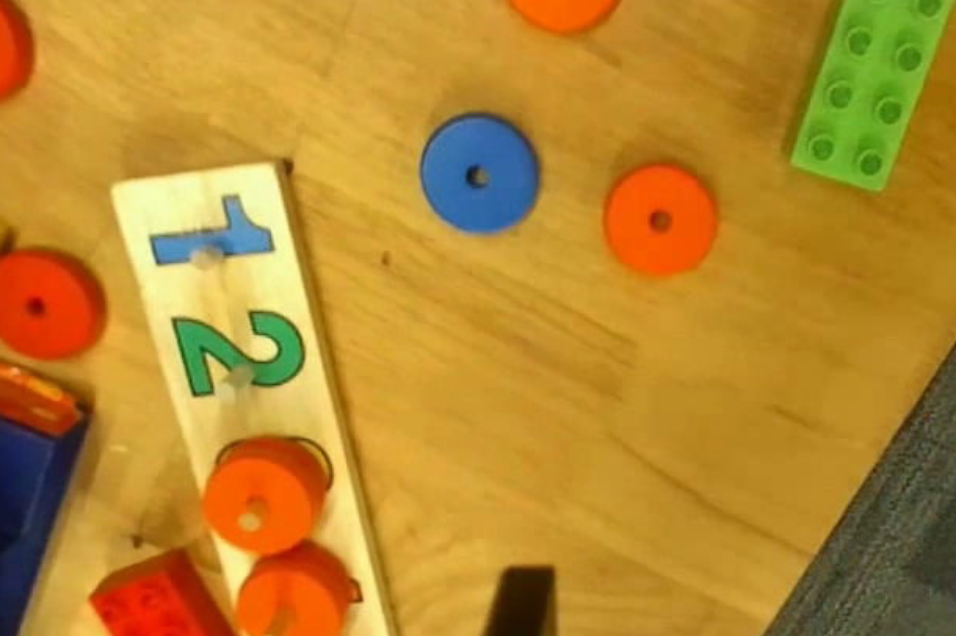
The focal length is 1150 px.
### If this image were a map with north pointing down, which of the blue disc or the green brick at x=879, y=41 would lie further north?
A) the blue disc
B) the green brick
A

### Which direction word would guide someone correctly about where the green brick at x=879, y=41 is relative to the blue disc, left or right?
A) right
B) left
A

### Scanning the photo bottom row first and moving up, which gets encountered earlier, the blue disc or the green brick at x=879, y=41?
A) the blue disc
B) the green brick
A

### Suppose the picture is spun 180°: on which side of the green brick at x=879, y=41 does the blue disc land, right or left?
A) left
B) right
B

